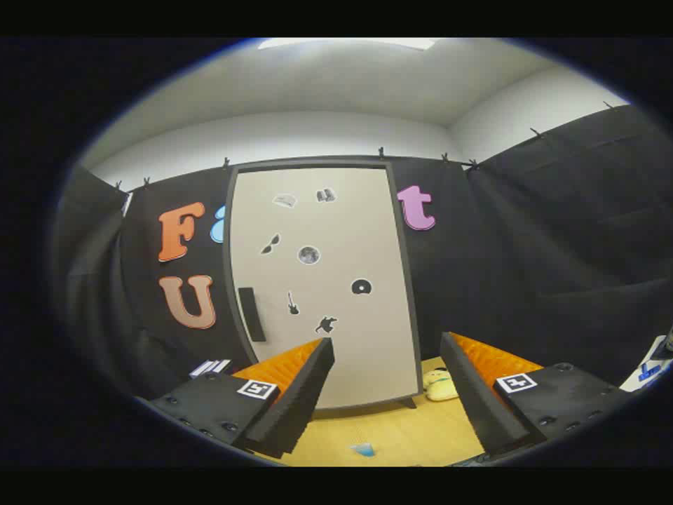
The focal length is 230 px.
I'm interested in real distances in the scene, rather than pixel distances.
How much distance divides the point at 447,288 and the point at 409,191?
2.001 feet

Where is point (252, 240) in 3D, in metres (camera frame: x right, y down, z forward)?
(-0.173, -0.029, 0.451)

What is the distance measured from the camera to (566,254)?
0.64m

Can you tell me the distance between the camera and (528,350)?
0.76m

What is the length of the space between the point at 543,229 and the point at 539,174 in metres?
0.34

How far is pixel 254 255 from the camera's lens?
17.56 inches

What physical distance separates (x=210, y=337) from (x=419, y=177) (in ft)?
4.60

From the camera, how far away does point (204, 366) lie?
594 millimetres

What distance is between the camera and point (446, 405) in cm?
48.7

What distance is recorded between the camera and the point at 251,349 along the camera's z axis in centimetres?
44.1

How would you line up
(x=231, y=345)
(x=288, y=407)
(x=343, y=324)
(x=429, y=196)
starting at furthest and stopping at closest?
(x=429, y=196)
(x=231, y=345)
(x=343, y=324)
(x=288, y=407)

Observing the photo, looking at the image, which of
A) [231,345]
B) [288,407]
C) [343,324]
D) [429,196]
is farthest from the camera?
[429,196]

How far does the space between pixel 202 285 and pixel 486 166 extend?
5.580 feet

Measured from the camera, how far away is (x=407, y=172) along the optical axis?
1176mm

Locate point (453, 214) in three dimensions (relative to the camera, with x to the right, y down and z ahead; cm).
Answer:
(62.7, -24.5, 112.4)

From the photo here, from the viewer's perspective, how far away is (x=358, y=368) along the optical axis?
450mm

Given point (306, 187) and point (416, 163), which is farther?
point (416, 163)

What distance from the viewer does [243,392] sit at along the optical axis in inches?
2.81

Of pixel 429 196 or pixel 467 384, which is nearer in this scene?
pixel 467 384

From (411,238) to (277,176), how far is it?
2.583 feet

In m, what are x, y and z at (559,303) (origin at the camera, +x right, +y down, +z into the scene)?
(0.998, 0.263, 0.647)

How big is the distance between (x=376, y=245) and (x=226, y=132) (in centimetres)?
213.6

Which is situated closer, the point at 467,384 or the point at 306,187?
the point at 467,384
